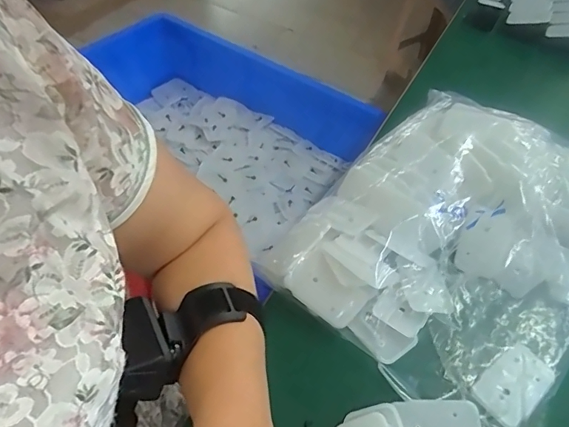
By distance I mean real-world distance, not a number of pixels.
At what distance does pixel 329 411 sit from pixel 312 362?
0.038 meters

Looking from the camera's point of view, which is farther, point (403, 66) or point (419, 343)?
point (403, 66)

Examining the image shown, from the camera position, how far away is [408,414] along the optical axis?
32.7cm

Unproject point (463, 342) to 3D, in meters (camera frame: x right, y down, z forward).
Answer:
(0.154, 0.110, 0.363)

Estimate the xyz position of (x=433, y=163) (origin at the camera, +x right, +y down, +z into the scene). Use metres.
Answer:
(0.152, -0.050, 0.434)

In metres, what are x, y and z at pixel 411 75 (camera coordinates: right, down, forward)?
(0.480, -0.518, 1.634)

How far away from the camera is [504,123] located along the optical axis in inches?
17.38

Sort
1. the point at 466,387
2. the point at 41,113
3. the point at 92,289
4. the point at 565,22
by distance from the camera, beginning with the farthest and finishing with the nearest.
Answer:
the point at 565,22 > the point at 466,387 > the point at 92,289 > the point at 41,113

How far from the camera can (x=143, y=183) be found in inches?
11.11

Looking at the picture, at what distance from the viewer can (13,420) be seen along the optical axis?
7.81 inches

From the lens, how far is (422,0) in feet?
4.684

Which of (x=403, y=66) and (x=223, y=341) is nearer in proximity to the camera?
(x=223, y=341)

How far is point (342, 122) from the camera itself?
0.800 m

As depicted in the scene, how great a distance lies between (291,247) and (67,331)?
21.5 cm

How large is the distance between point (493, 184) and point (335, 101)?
1.387 ft

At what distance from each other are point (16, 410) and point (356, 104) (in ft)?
2.172

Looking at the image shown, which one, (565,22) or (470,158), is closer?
(470,158)

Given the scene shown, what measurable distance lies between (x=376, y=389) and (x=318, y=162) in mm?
546

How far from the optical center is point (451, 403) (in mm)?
324

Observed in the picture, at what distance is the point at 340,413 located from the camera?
33.4cm

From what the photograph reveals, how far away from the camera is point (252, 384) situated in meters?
0.277

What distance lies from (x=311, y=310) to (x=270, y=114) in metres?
0.588

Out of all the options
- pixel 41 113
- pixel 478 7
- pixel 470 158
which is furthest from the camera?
pixel 478 7
